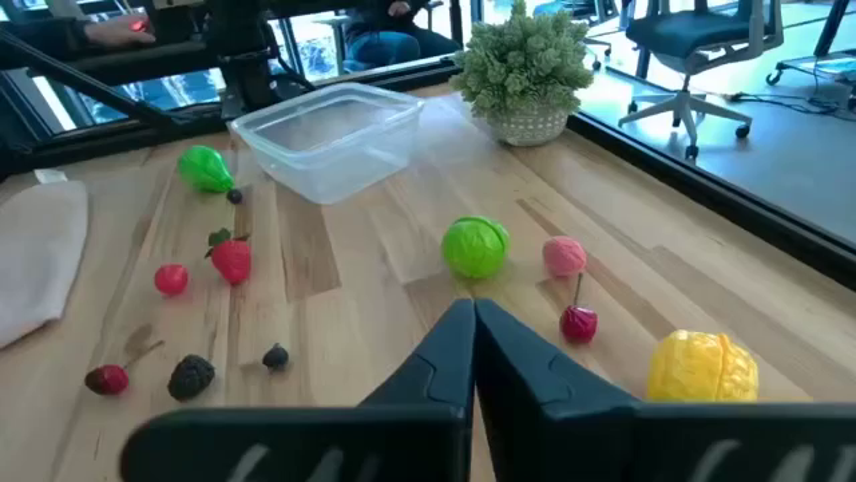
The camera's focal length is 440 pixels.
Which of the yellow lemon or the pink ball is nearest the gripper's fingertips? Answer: yellow lemon
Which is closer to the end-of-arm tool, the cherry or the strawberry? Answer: cherry
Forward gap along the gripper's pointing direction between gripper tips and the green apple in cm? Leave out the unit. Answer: 19.9
